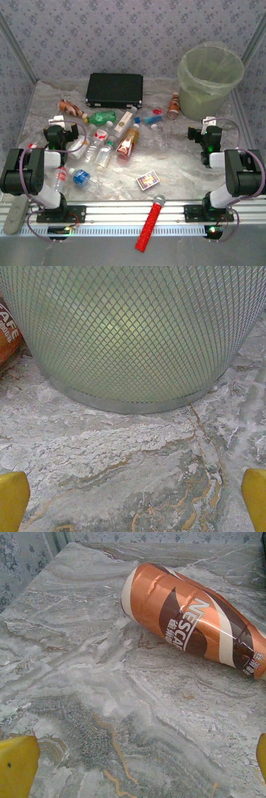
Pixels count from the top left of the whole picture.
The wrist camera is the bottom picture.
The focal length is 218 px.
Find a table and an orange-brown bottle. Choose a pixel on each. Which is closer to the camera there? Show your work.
Table: pixel (74, 670), depth ≈ 20.7 cm
Orange-brown bottle: pixel (196, 626), depth ≈ 16.9 cm
Comparison: 16.9 < 20.7
Closer: orange-brown bottle
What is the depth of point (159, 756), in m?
0.15
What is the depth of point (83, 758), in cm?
15.5
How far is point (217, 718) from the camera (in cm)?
16.6
